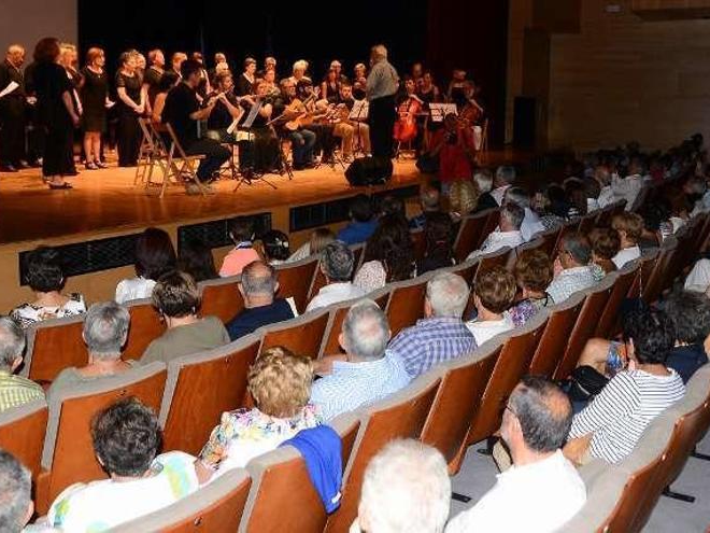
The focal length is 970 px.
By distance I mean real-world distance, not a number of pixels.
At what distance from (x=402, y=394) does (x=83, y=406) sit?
3.17ft

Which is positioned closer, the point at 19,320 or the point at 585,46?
the point at 19,320

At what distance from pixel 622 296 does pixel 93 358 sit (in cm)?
290

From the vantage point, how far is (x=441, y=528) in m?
2.05

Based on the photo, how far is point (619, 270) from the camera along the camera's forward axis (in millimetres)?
4990

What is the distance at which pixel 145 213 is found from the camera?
753 centimetres

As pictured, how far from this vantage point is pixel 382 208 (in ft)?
22.8

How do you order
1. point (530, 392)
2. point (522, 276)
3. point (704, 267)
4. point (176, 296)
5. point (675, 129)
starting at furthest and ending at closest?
point (675, 129)
point (704, 267)
point (522, 276)
point (176, 296)
point (530, 392)

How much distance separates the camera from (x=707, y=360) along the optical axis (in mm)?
3896

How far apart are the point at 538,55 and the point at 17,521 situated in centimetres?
1611

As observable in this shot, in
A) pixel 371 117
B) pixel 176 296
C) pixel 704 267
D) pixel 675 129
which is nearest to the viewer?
pixel 176 296

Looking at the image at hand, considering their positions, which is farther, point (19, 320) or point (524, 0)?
point (524, 0)

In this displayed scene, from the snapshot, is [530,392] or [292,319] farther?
[292,319]

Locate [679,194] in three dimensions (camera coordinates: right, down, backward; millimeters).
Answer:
(2787, -619, -8324)

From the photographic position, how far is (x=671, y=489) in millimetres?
4115

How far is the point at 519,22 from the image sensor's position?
1707 cm

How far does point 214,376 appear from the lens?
337 centimetres

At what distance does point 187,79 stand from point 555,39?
9.58m

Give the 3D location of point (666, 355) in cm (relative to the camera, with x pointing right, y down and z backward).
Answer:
(108, 31, -336)

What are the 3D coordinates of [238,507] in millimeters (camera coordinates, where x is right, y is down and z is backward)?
(-269, 555, -2223)

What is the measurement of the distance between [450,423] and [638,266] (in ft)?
7.02

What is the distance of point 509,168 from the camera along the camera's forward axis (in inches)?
353

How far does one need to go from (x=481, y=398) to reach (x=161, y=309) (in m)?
1.34
